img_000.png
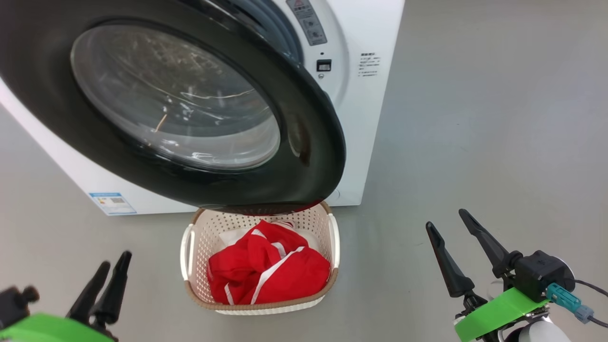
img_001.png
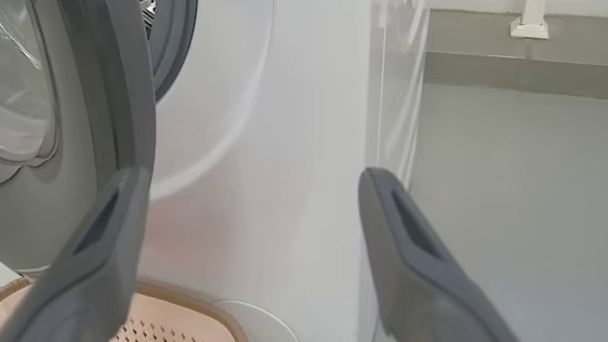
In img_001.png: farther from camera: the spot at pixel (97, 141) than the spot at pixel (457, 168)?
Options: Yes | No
No
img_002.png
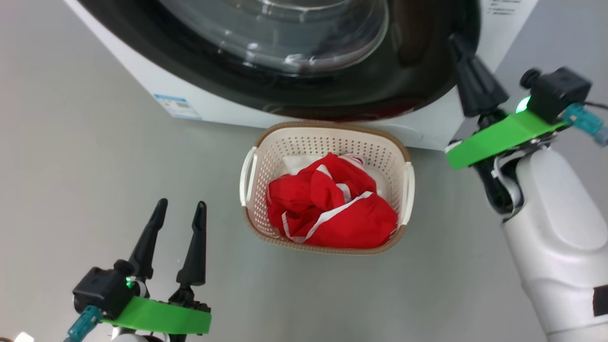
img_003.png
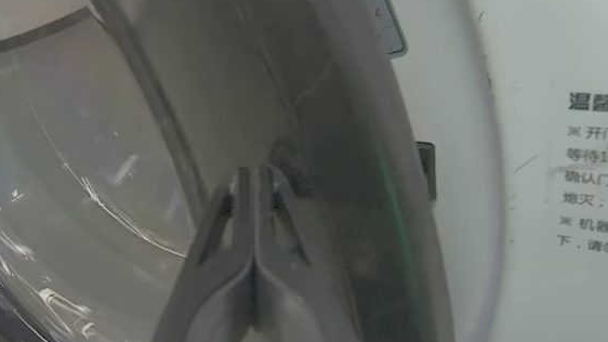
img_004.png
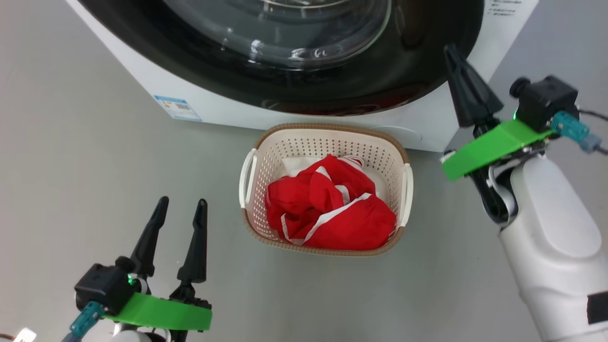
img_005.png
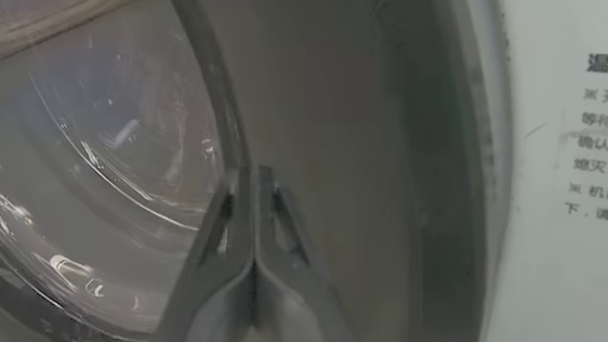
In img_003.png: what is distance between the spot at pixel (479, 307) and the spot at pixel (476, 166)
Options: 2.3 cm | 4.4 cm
4.4 cm
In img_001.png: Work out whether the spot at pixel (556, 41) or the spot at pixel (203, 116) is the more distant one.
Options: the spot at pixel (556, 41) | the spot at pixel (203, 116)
the spot at pixel (556, 41)
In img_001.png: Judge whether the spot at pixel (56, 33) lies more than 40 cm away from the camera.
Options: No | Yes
No
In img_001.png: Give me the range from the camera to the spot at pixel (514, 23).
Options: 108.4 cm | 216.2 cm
108.4 cm
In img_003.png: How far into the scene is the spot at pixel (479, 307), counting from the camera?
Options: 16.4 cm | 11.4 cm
16.4 cm
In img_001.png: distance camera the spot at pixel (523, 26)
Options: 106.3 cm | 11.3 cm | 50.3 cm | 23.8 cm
106.3 cm
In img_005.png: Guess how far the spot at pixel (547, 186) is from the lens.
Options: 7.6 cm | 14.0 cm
14.0 cm
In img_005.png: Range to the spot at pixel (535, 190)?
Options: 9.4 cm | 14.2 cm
14.2 cm
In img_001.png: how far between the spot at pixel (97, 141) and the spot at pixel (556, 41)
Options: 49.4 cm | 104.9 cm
104.9 cm
